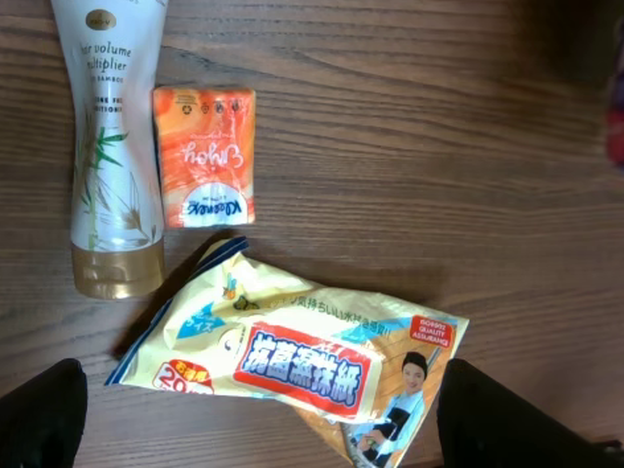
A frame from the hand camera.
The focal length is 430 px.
Question: If a divider were set up midway between the Pantene tube and the orange sachet at (x=205, y=118), which compartment would the Pantene tube end up in, from the camera's view: right or left? Format: JSON
Answer: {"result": "left"}

Question: Nudge the orange sachet at (x=205, y=118) a little leftward in the picture: are the Pantene tube and the orange sachet at (x=205, y=118) then closer together or further apart? Format: JSON
Answer: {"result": "closer together"}

Question: If someone viewed this photo upside down, would the orange sachet at (x=205, y=118) look lower than the Pantene tube to them? Format: JSON
Answer: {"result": "no"}

Question: Scanning this photo from bottom to top, which do you reach first, the orange sachet at (x=205, y=118) or the Pantene tube? Format: JSON
Answer: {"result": "the orange sachet"}

